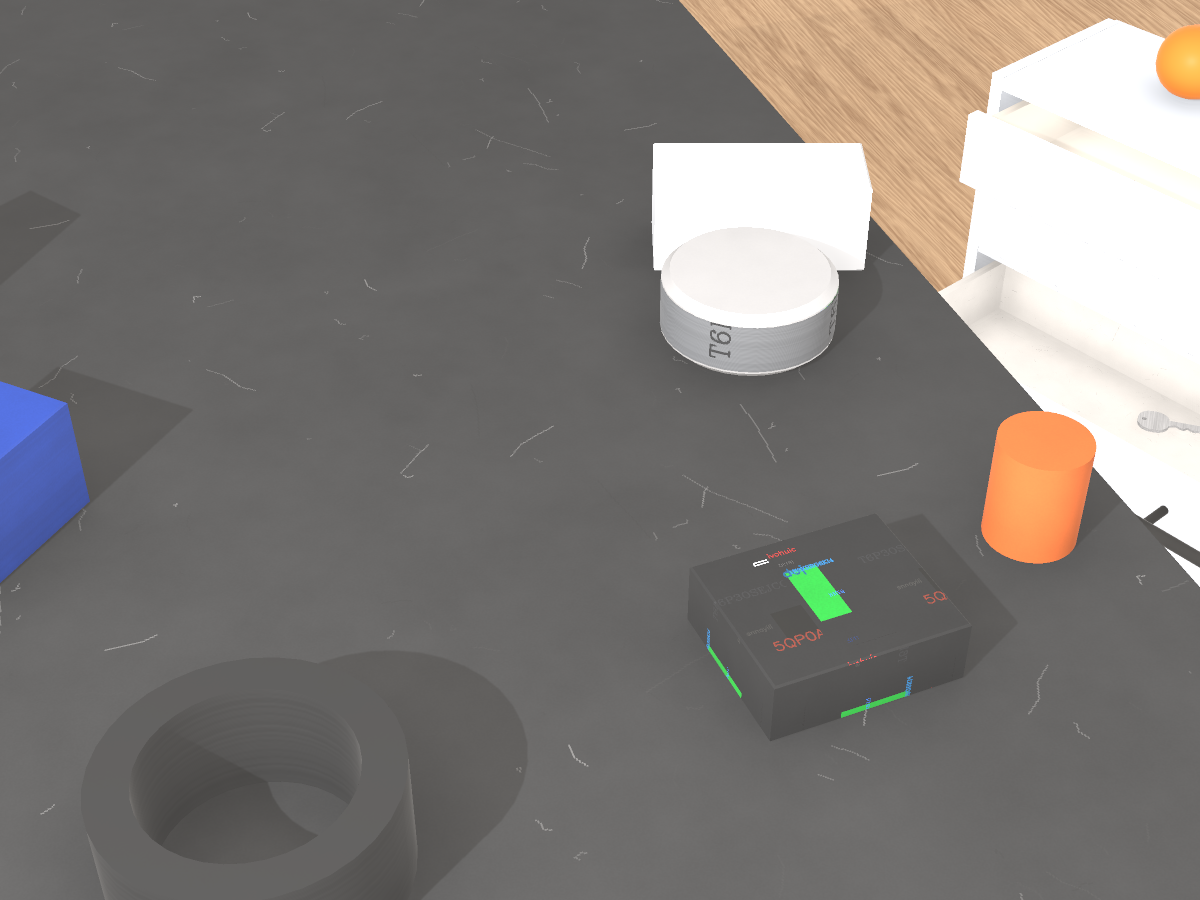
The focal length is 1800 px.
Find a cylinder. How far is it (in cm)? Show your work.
Location: (1037, 486)
Edge pixels: (1022, 561), (1052, 412)
Size in the image = sqrt((1052 - 1022)**2 + (561 - 412)**2) = 152 px
Physical size ~ 6.3 cm
Distance = focal length * physical size / size in the image = 1800 * 6.3 / 152 = 74.6 cm
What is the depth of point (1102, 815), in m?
0.641
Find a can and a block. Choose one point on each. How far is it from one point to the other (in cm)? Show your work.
Can: at (748, 301), depth ~ 83.6 cm
Block: at (763, 194), depth ~ 89.3 cm
Gap in the image plane ~ 5.9 cm
Depth gap = 89.3 - 83.6 = 5.7 cm
Straight-line distance = sqrt(gap in the image plane**2 + depth gap**2) = sqrt(5.9**2 + 5.7**2) = 8.2 cm
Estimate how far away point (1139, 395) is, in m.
1.630
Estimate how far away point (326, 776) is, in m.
0.644
